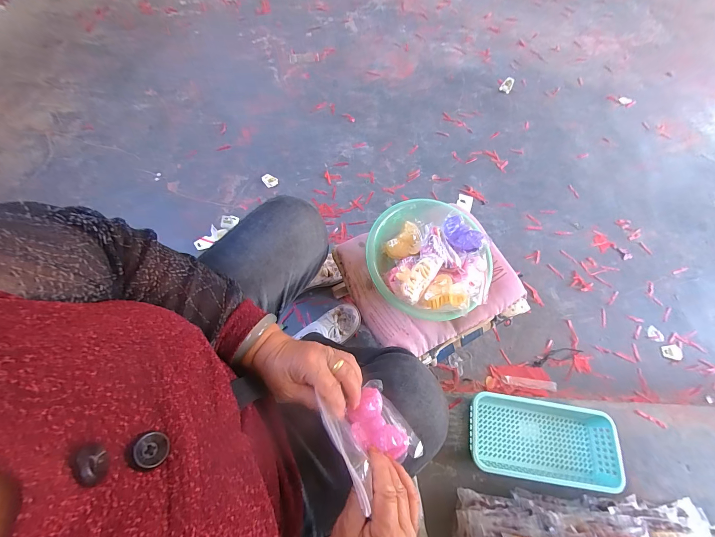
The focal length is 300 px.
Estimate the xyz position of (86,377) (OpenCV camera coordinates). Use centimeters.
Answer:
(-17.5, 7.1, 19.7)

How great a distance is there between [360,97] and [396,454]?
124.9 cm

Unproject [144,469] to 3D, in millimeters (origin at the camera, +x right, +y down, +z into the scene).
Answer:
(-139, 131, 199)

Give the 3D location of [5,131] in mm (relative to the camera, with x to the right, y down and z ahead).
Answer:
(-1273, -496, 1102)

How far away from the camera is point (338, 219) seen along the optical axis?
978 mm

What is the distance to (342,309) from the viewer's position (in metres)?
0.804

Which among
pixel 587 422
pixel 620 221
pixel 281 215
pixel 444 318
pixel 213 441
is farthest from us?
pixel 620 221

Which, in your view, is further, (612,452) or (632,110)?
(632,110)

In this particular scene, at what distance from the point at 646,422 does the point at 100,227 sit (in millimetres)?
968

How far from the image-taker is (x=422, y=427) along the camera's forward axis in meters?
0.379

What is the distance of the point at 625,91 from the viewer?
4.364ft

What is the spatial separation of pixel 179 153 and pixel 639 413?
1.476 meters

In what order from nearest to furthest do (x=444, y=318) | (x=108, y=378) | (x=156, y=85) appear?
(x=108, y=378) → (x=444, y=318) → (x=156, y=85)

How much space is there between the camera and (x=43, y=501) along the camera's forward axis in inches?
5.64

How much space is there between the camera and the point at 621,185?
3.694 feet

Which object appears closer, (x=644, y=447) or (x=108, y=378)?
(x=108, y=378)

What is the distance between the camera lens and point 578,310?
911 mm

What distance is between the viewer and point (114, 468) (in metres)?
0.189

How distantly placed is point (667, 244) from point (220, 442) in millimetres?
1414

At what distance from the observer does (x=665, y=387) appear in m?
0.849

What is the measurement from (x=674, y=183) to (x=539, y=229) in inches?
24.69

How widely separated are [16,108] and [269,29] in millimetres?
1039

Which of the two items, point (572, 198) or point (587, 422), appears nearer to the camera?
point (587, 422)
